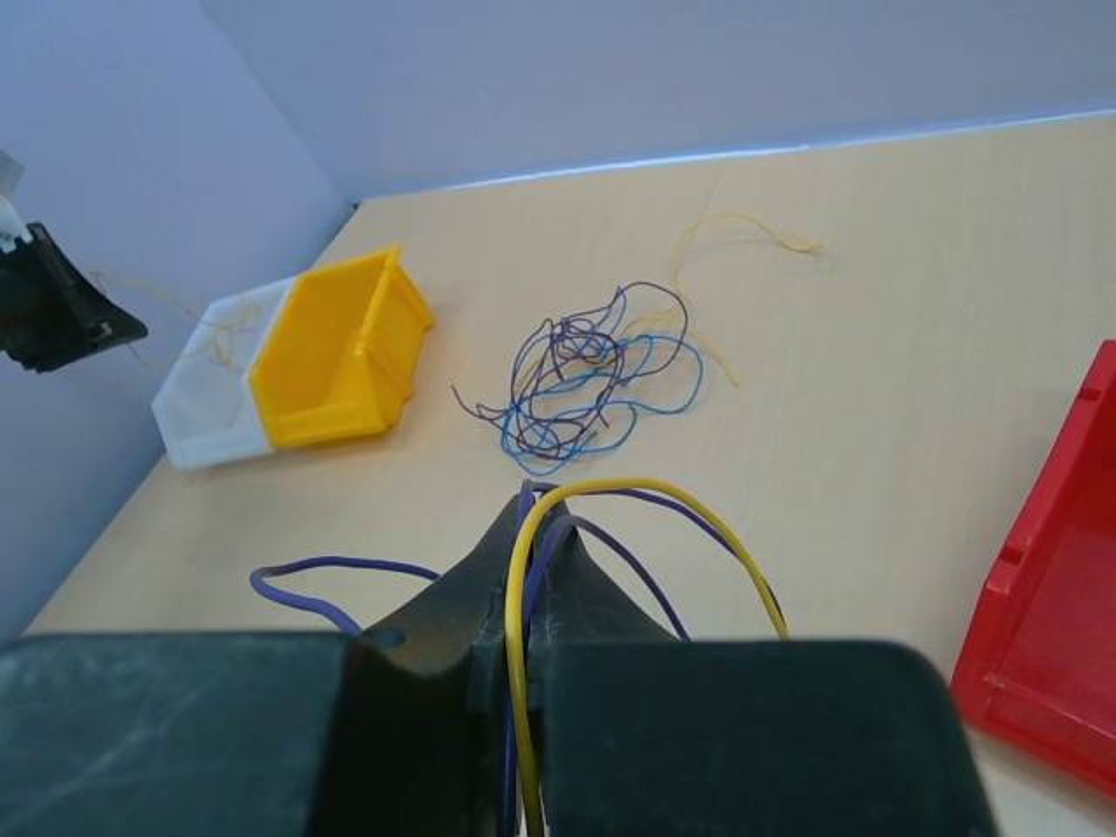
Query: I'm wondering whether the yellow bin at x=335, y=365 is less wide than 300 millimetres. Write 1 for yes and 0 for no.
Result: 1
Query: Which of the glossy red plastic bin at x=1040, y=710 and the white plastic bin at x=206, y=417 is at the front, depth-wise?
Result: the glossy red plastic bin
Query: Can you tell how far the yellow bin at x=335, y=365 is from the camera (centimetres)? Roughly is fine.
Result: about 68 centimetres
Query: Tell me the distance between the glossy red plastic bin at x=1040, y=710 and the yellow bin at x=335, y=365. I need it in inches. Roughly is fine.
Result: about 24 inches
